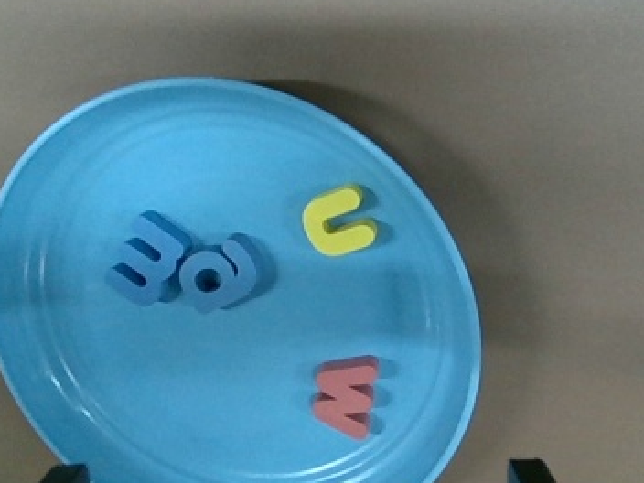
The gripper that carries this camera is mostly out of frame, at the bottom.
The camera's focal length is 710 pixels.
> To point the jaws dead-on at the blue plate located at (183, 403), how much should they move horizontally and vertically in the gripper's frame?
It's 5.9 cm to the left and 3.9 cm down.
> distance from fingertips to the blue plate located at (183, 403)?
Estimated at 15.7 cm.
